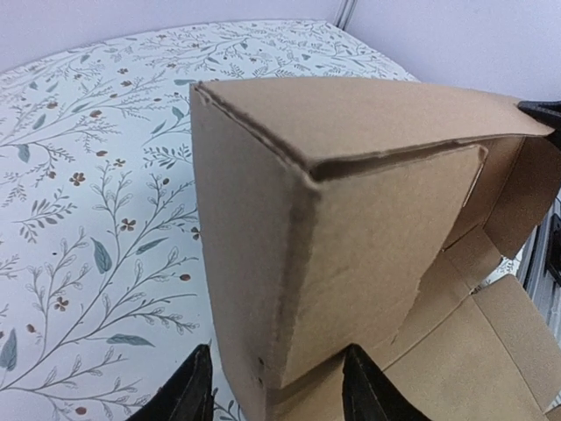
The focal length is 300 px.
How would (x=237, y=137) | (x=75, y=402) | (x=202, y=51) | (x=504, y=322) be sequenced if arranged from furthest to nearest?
1. (x=202, y=51)
2. (x=504, y=322)
3. (x=75, y=402)
4. (x=237, y=137)

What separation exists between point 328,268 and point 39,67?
540mm

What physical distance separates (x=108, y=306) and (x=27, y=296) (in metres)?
0.07

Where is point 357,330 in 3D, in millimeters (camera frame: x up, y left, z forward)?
(-41, -26, 90)

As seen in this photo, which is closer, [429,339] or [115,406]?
[115,406]

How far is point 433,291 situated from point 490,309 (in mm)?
84

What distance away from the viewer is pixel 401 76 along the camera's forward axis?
0.60 m

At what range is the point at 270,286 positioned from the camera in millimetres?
65

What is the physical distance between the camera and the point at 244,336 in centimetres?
9.4

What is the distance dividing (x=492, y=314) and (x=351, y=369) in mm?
272

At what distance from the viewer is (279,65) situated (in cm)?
46.9

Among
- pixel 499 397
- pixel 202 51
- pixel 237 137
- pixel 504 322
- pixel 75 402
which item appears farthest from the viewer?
pixel 202 51

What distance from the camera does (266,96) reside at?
68mm

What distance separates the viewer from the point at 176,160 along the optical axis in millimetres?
287

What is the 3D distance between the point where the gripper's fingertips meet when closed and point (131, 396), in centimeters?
13.6

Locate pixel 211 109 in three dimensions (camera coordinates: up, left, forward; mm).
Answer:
(23, 16, 67)

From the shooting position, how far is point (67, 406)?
0.13 meters

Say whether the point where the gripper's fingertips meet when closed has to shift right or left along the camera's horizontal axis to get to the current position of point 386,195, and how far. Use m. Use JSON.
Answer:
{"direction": "right", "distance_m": 0.022}

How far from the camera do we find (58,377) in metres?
0.14

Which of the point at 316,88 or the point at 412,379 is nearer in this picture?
the point at 316,88

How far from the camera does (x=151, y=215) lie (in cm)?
24.3

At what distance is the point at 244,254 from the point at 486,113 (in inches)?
4.50

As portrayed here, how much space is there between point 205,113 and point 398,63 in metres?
0.80

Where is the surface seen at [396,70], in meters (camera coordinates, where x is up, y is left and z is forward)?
(0.318, -0.279, 0.617)

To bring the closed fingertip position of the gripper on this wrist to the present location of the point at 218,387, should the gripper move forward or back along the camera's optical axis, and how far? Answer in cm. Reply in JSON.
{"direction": "forward", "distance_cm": 8.2}

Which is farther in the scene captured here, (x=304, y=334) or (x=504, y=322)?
(x=504, y=322)

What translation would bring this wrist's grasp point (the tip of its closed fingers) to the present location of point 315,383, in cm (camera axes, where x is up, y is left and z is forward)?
(-1.5, -1.4, 0.7)
